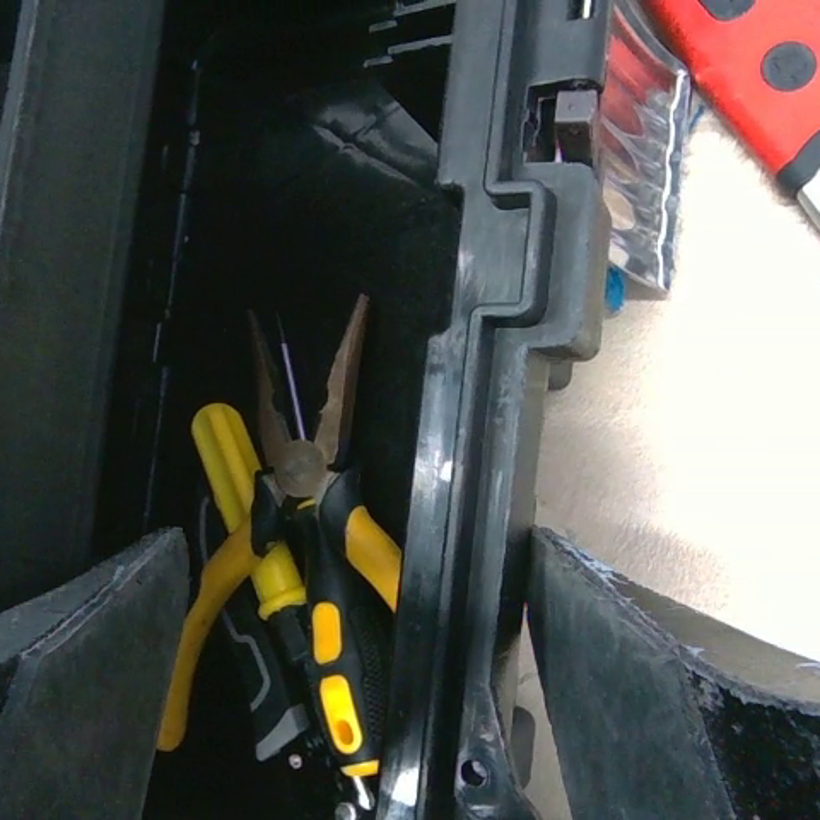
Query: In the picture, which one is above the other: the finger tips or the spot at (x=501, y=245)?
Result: the spot at (x=501, y=245)
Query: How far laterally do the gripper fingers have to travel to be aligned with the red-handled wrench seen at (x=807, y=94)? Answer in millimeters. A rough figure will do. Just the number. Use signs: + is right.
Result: 125
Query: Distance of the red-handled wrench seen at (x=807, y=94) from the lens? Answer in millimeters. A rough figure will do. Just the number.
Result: 189
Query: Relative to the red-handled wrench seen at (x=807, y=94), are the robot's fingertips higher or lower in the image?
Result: lower
